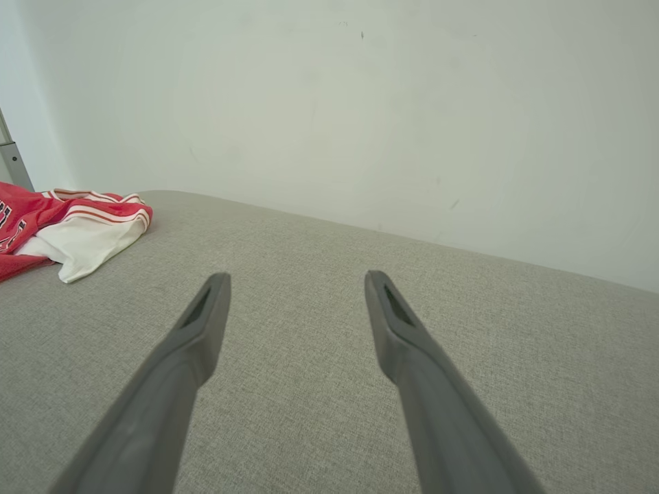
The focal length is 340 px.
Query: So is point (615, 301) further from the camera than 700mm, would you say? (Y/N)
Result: N
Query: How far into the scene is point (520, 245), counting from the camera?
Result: 558mm
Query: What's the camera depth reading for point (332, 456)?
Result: 180mm
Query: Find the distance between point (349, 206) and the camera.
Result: 658mm
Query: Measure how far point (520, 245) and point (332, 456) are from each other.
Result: 501mm
